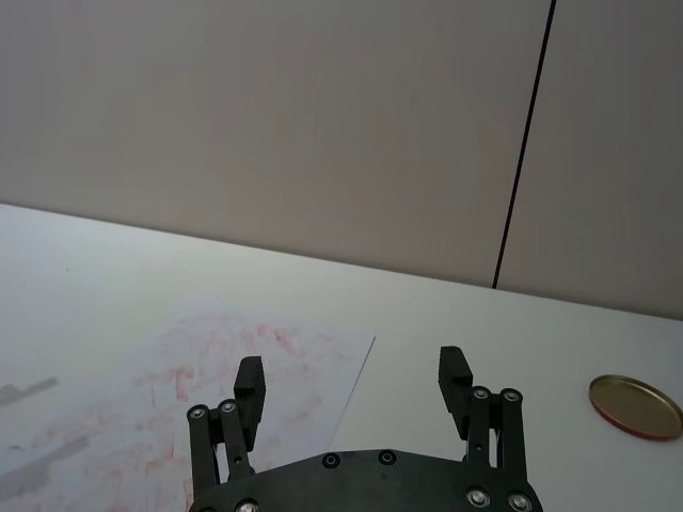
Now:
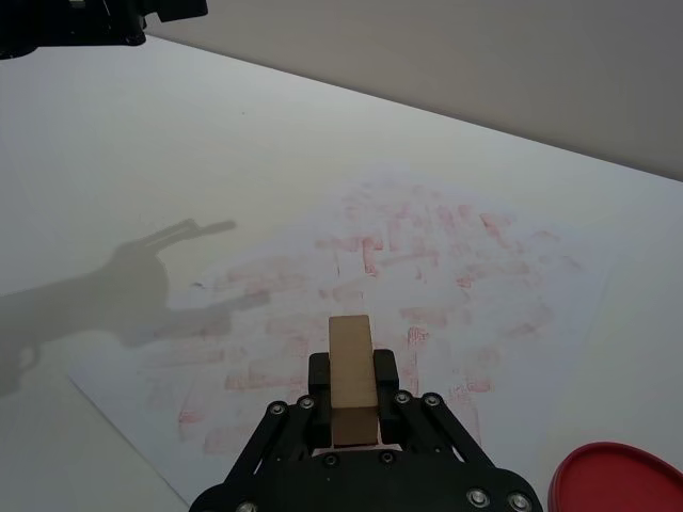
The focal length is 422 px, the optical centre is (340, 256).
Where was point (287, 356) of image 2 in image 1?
[103, 490]
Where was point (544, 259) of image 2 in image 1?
[320, 357]
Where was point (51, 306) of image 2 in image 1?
out of view
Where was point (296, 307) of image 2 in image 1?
[113, 444]
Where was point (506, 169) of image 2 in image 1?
[297, 287]
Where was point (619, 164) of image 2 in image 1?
[379, 270]
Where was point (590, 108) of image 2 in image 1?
[350, 233]
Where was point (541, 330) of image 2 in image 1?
[313, 414]
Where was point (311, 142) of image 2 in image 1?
[133, 289]
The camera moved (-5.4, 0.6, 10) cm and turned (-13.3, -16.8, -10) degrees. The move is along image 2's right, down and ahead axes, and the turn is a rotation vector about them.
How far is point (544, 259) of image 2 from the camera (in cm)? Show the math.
Same point in image 1: (320, 357)
Lens distortion: small
Without the rotation = (320, 357) rotated by (13.3, 16.8, 10) degrees = (436, 264)
Disparity in x = 436 - 544 = -108 px
Pixels from centre = 436 - 340 = 96 px
Depth = (focal length * move right - pixels from centre * move ahead) / disparity = (422 * (-5.4) - 96 * 10) / (-108) = (-2278.8 - 960) / (-108) = -3238.8 / (-108) = 30.0 cm
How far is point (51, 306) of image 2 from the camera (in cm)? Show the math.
Same point in image 1: out of view, so can't triangulate
Depth by eye ≈ 24.7 cm
